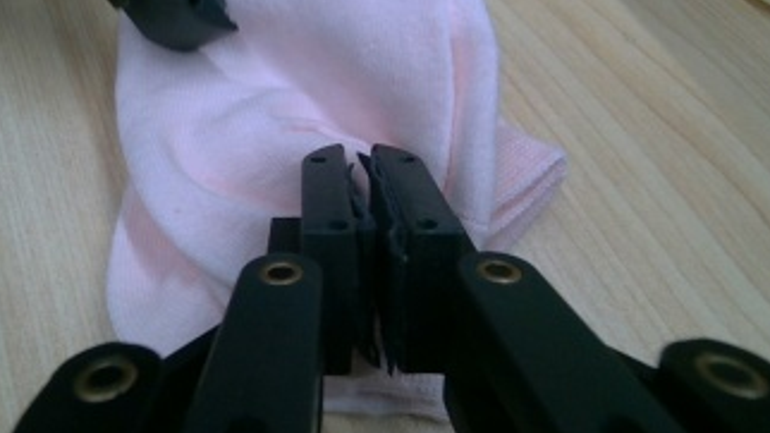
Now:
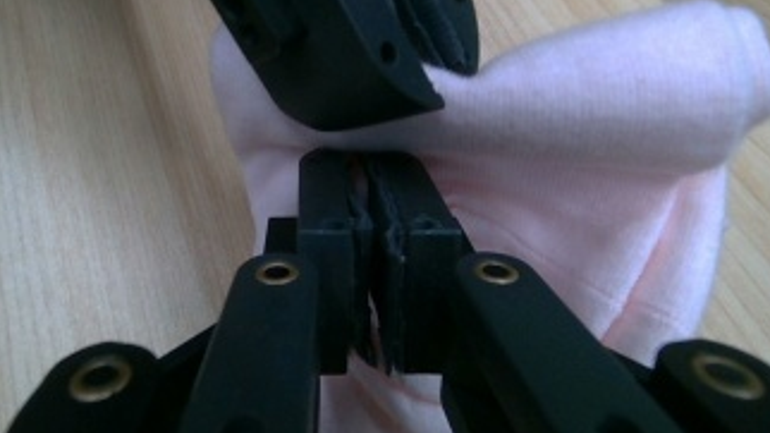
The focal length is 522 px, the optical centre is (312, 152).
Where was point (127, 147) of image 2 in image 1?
[26, 28]
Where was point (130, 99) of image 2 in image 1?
out of view
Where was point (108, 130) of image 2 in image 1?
[8, 15]
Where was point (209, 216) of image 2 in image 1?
[101, 82]
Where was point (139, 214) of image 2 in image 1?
[36, 82]
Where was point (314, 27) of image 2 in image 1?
moved
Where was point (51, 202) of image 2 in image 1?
out of view
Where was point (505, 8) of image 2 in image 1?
out of view
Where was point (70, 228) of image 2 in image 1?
out of view
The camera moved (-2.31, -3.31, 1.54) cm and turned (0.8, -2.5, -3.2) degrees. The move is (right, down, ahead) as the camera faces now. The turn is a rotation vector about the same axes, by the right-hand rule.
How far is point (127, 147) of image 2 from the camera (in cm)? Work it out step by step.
In image 1: (26, 28)
Lens distortion: small
With the camera's turn undone = (26, 28) rotated by (-0.8, 2.5, 3.2) degrees = (63, 24)
Shift in y = 24 - 147 = -123 px
Pixels from centre = 24 - 152 = -128 px
Depth = (focal length · move down - pixels from centre · move ahead) / shift = (522 · (-3.31) - (-128) · 1.54) / (-123) = (-1727.82 - (-197.12)) / (-123) = -1530.7 / (-123) = 12.4 cm
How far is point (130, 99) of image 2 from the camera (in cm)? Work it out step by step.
In image 1: out of view, so can't triangulate
Depth by eye ≈ 13.0 cm
